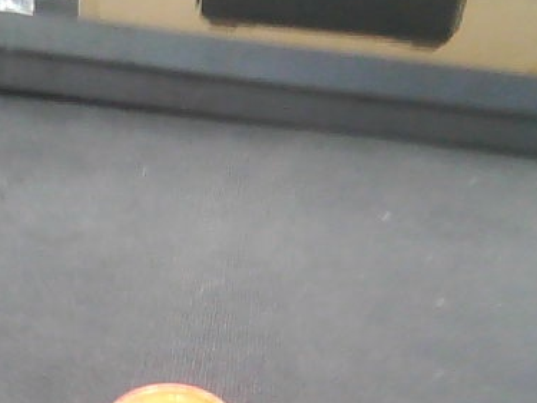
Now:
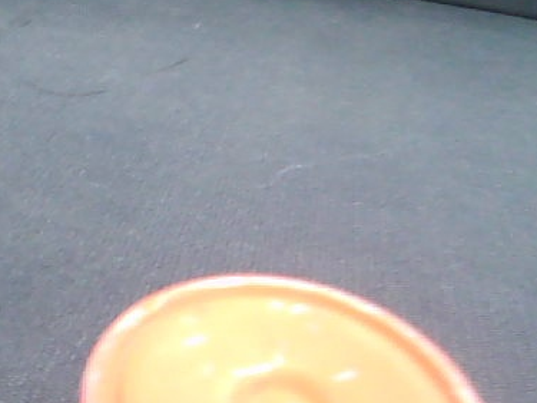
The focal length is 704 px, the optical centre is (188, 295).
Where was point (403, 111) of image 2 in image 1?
[291, 234]
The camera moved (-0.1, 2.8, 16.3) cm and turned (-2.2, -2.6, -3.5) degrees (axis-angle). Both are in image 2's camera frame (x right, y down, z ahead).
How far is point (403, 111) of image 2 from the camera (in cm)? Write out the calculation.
Same point in image 1: (291, 234)
Lens distortion: small
With the camera's turn undone = (291, 234) rotated by (2.2, 2.6, 3.5) degrees = (329, 214)
Parallax in y = 214 − 111 = 103 px
Pixels from centre = 214 − 295 = -81 px
Depth = (focal length × move down − pixels from centre × move ahead) ÷ parallax = (704 × 2.8 − (-81) × 16.3) ÷ 103 = (1971.2 − (-1320.3)) ÷ 103 = 3291.5 ÷ 103 = 32.0 cm
